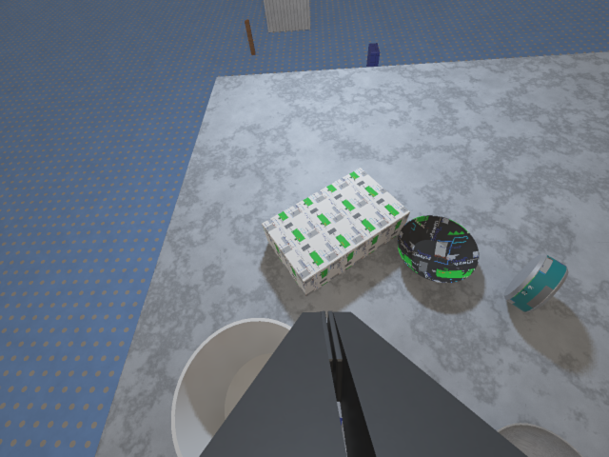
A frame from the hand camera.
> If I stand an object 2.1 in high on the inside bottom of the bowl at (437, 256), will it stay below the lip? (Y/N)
N
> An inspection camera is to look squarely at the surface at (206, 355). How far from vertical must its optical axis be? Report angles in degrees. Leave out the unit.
87
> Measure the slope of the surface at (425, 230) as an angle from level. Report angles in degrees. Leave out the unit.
47
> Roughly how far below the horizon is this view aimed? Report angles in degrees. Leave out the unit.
57
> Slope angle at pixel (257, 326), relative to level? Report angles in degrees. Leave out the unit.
87
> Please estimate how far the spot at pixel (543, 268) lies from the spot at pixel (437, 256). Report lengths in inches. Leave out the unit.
5.6
